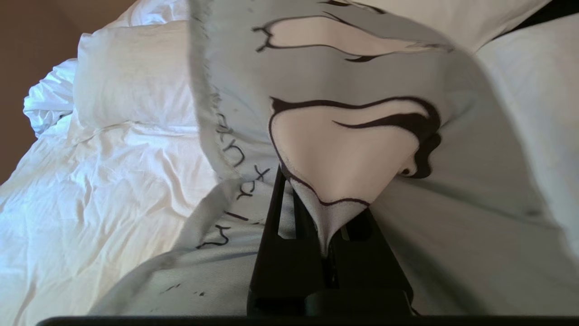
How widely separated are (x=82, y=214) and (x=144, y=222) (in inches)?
9.82

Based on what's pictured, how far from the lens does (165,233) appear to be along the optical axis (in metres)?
0.652

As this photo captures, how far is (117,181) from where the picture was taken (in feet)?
2.730

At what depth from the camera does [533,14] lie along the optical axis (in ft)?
1.816

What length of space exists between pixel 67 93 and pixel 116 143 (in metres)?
0.448

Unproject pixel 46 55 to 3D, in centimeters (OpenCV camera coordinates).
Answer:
(-174.4, -77.0, 205.5)

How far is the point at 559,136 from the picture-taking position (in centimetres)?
41.1

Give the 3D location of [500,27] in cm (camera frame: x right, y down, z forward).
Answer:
(40.3, -26.3, 55.7)

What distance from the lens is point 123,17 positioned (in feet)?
4.088

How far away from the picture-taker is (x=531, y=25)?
0.526 m

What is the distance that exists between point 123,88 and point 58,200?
0.391m

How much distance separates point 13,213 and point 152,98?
1.879 ft

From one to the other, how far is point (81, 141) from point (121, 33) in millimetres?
407

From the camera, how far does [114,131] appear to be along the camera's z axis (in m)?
1.002

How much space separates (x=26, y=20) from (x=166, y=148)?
205.4cm

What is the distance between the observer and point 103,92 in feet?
3.048

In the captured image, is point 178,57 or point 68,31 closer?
point 178,57

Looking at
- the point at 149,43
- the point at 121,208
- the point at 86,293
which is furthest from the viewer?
the point at 149,43

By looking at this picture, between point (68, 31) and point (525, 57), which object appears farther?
point (68, 31)

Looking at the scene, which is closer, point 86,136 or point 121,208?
point 121,208

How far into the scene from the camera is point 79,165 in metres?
0.958

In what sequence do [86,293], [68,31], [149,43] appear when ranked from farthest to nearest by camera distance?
1. [68,31]
2. [149,43]
3. [86,293]

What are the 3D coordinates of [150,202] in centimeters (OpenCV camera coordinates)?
(-35.6, 9.7, 73.2)
